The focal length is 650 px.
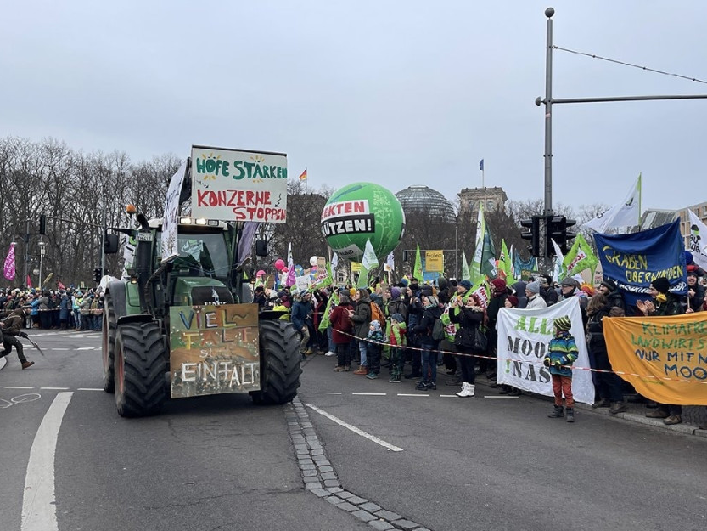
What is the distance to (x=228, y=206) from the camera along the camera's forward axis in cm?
913

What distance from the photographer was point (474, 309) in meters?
11.4

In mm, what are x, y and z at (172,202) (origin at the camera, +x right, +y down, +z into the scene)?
(-2450, -851, 8771)

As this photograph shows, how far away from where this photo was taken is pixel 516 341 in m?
11.2

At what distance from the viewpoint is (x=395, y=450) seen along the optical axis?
278 inches

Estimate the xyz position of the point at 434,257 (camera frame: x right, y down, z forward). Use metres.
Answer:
(3.49, -0.36, 28.09)

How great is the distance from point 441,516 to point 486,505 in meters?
0.49

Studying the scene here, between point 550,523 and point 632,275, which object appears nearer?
point 550,523

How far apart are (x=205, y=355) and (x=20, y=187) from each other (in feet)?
158

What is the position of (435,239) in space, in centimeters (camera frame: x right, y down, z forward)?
(834, -267, 6635)

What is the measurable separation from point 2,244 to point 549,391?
163 feet

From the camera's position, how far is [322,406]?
31.9 ft

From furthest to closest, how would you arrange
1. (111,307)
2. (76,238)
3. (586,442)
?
(76,238) → (111,307) → (586,442)

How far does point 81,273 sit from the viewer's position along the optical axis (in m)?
54.8

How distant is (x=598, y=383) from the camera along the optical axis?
9992mm

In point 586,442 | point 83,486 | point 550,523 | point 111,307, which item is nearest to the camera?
point 550,523

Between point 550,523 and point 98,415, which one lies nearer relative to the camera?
point 550,523

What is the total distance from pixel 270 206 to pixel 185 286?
1694mm

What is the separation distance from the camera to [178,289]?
9.45m

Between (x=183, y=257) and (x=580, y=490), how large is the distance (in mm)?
6350

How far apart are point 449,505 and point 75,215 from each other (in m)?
53.8

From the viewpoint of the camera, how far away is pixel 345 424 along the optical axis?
8.43 metres

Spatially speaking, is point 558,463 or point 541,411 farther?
point 541,411
